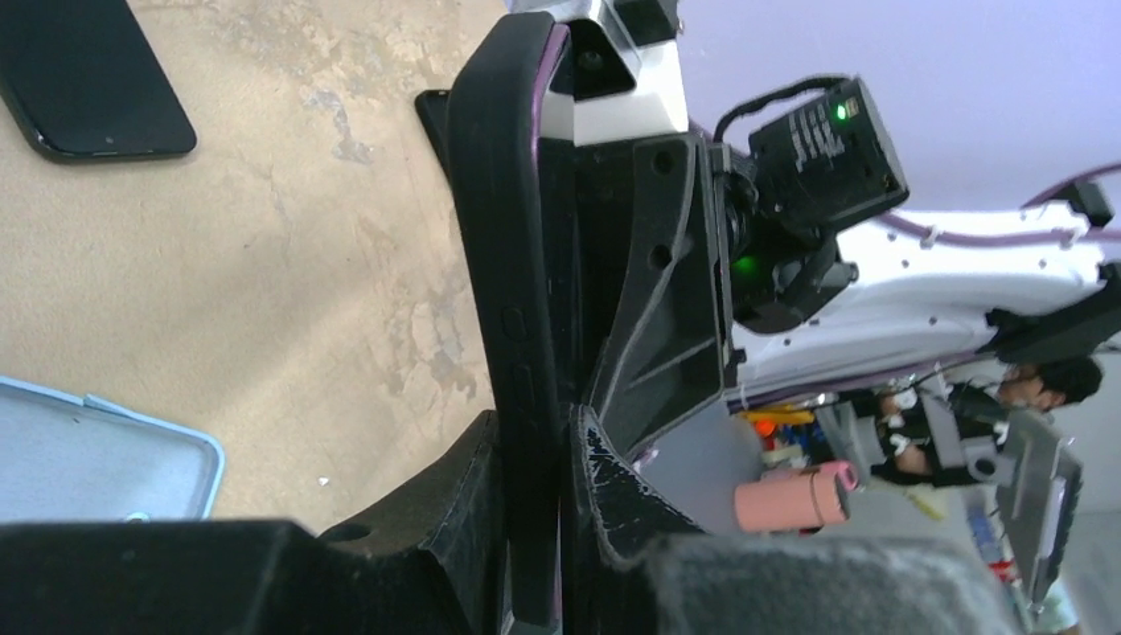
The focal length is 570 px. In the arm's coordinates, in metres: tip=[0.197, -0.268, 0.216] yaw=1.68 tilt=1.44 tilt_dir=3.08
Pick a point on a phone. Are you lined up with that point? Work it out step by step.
Phone: pixel (91, 99)
Spot straight below the gripper: (194, 516)
Offset right in the picture ≈ -0.104 m
Offset up in the picture ≈ 0.172 m
Picture right, in the arm's axes = (cos(yaw), sin(yaw)) = (cos(1.68), sin(1.68)) = (-0.109, 0.994)
Picture up, in the arm's axes = (-sin(yaw), cos(yaw)) = (-0.994, -0.109)
Move = offset right × picture right + offset up × picture up = -0.104 × (-0.109, 0.994) + 0.172 × (-0.994, -0.109) = (-0.160, -0.122) m
Goal = tip + move = (0.197, -0.268) + (-0.160, -0.122) = (0.037, -0.390) m
Distance to move = √((-0.160)² + (-0.122)²) = 0.201 m
Lined up (within 0.02 m)? 0.201 ≥ 0.02, so no
